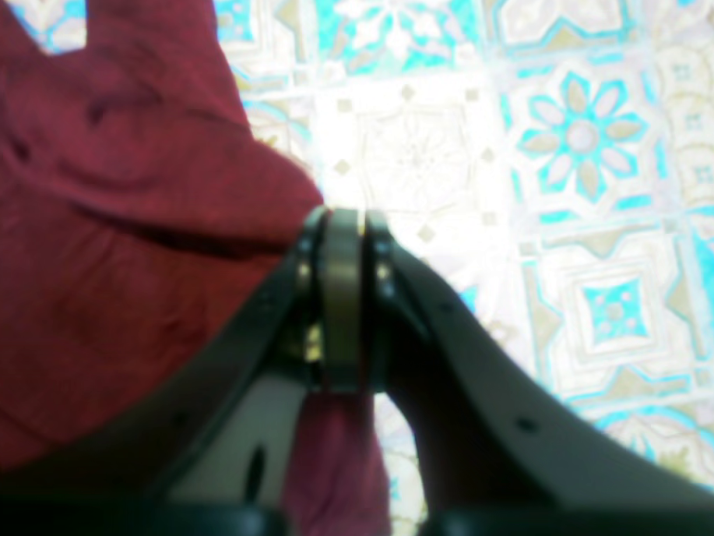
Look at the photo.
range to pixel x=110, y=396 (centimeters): 17.1
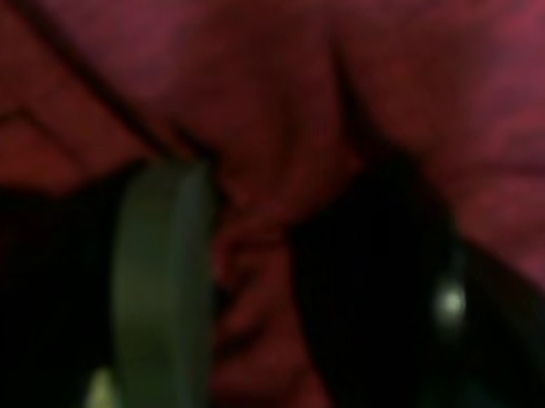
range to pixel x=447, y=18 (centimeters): 11.6
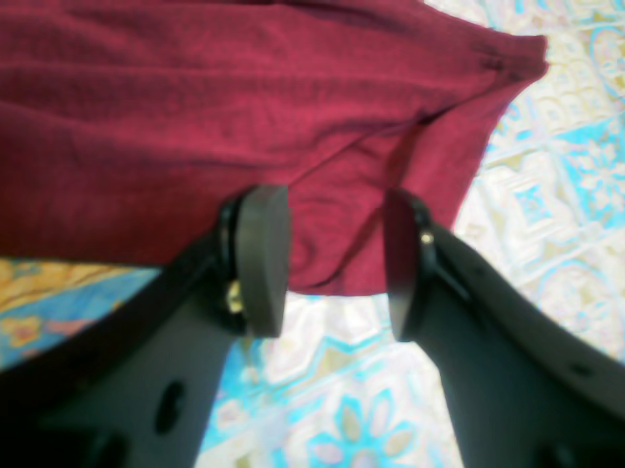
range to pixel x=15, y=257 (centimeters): 15.4
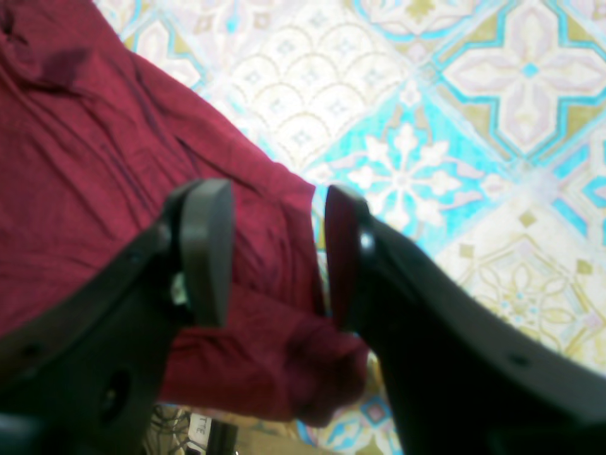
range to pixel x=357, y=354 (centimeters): 18.0
